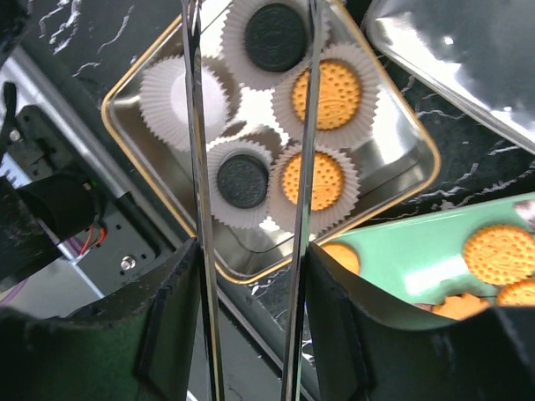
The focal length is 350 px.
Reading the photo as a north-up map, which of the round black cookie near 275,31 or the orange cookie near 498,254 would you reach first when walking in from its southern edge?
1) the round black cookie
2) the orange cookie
2)
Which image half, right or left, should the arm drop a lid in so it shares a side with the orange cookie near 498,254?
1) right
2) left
1)
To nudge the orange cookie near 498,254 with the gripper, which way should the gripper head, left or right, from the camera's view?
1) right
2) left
1)
